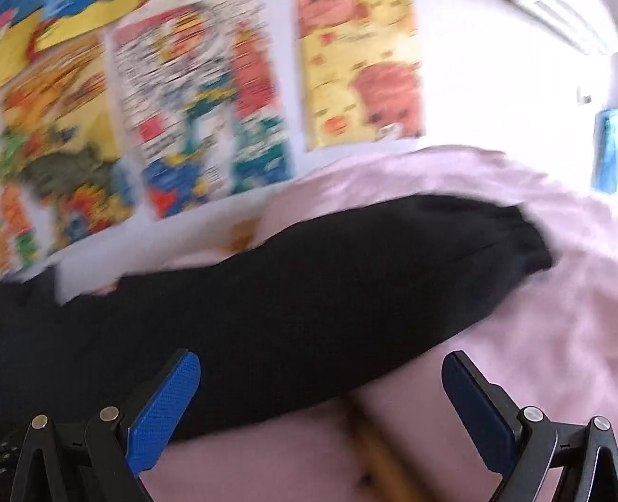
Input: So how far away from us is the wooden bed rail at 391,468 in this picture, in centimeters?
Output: 14.0 centimeters
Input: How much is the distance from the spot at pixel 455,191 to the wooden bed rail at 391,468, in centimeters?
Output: 28.4 centimeters
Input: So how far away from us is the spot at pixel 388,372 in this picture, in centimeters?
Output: 14.3 centimeters
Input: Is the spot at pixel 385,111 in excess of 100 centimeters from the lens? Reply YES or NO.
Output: NO
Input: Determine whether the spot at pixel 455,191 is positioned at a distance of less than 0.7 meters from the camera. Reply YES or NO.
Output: YES
